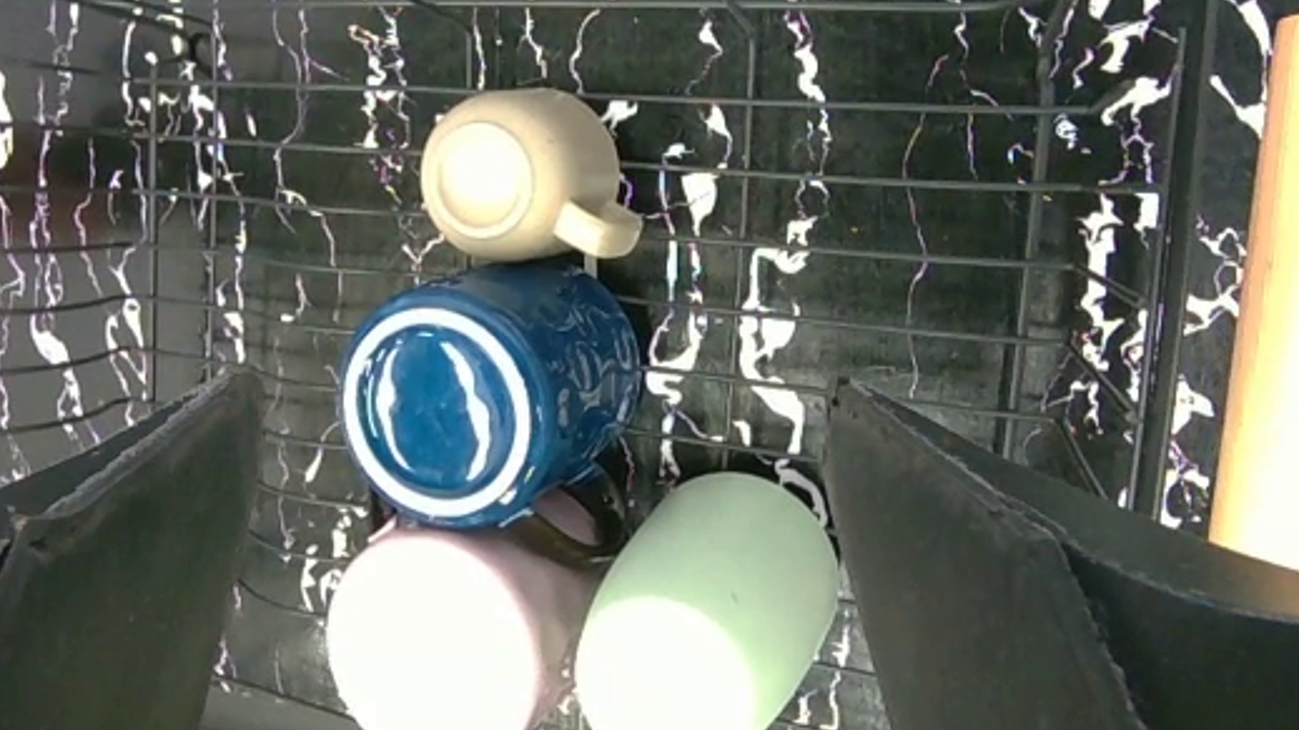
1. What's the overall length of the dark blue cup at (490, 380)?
11.4 cm.
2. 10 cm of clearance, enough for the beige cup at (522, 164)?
Yes.
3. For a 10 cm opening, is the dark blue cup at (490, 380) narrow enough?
Yes.
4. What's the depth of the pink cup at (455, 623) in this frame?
32.6 cm.
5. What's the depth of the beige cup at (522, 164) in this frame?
33.8 cm.
